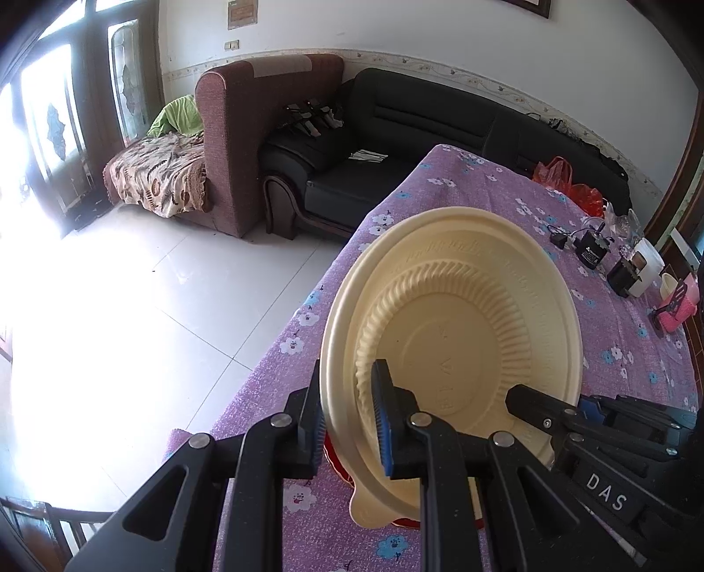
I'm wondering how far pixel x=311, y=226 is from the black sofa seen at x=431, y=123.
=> 85.3 cm.
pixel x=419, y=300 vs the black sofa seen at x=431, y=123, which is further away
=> The black sofa seen at x=431, y=123.
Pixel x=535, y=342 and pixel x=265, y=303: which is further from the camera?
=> Pixel x=265, y=303.
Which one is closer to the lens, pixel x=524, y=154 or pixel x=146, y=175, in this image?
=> Pixel x=524, y=154.
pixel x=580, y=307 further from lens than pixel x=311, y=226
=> Nope.
